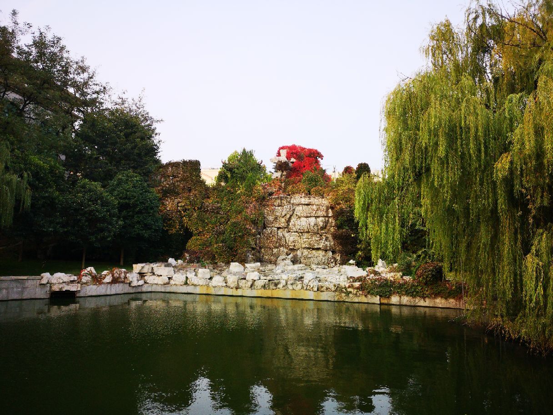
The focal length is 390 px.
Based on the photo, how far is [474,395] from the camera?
5934mm

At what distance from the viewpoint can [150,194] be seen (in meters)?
19.6

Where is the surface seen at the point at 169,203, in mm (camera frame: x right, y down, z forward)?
(-5873, -213, 21656)

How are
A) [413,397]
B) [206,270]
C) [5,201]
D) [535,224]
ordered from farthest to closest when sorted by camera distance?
[206,270] > [5,201] > [535,224] > [413,397]

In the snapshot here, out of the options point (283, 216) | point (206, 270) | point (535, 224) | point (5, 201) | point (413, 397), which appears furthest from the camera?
point (283, 216)

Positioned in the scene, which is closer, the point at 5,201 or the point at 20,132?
the point at 5,201

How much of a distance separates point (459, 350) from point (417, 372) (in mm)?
1925

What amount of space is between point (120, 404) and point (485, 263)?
6587 millimetres

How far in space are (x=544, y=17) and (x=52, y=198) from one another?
16.6 meters

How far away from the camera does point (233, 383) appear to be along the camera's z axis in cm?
636

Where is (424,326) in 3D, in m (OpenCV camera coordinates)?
(3.86, 3.09, 10.23)

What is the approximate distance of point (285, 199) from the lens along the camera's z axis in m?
21.5

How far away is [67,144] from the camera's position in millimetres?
19719

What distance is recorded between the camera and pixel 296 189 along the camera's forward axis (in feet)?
71.3

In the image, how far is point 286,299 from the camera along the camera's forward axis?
48.0 feet

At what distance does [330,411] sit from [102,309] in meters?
9.24

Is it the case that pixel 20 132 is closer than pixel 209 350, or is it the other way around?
pixel 209 350

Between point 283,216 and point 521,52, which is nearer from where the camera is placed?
point 521,52

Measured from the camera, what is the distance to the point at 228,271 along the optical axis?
55.9 ft

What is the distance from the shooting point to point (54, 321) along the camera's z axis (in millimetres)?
10328

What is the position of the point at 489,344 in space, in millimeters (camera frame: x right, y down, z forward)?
(4697, 3019, 8688)

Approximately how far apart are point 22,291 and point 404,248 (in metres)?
14.3

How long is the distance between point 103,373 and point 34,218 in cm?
1117
